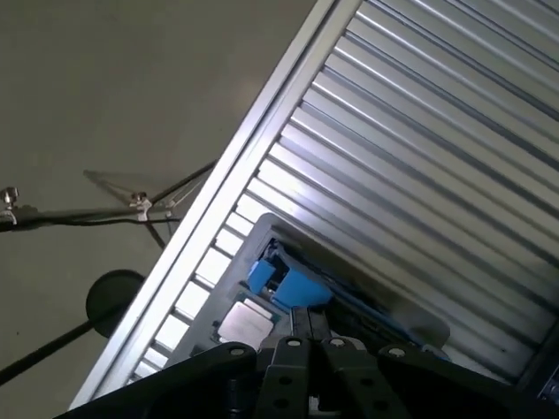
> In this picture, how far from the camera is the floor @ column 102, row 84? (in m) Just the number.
1.178
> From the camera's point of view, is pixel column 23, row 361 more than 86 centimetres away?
Yes.
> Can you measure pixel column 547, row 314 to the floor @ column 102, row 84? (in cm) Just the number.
131.3
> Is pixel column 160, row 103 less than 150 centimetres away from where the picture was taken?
Yes.
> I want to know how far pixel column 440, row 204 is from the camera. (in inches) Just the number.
13.5
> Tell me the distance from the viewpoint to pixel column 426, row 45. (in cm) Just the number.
34.5
